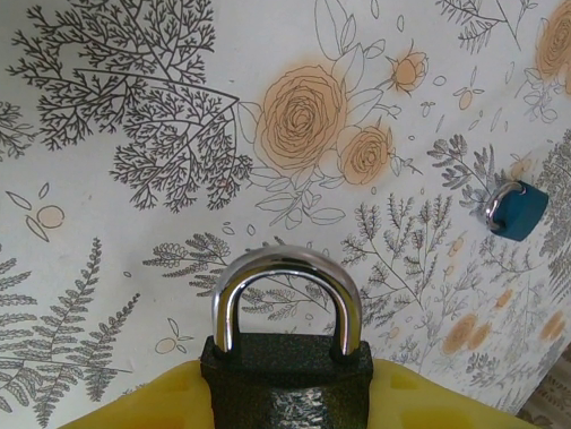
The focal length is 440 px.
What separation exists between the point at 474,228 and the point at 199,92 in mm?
210

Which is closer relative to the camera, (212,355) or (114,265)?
(212,355)

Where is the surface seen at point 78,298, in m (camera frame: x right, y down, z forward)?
(-0.069, 0.028, 0.145)

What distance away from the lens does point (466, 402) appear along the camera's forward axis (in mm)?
72

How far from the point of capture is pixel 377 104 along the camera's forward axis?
0.602 ft

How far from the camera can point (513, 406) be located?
56.7cm

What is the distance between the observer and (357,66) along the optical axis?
0.169 metres

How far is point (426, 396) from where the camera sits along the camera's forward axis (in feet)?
0.242

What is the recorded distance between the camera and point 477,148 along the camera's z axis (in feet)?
0.793

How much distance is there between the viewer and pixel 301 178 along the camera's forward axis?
17.7 cm

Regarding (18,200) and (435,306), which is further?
(435,306)

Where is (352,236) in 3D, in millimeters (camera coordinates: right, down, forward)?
(32, 10, 213)

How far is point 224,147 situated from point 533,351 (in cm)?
49.4

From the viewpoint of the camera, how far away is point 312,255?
81 millimetres

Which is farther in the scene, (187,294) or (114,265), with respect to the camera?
(187,294)

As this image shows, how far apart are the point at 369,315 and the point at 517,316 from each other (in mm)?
230

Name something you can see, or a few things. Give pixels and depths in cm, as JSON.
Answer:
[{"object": "padlock", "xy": [287, 388], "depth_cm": 8.0}]

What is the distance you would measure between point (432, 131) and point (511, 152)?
8.4 centimetres
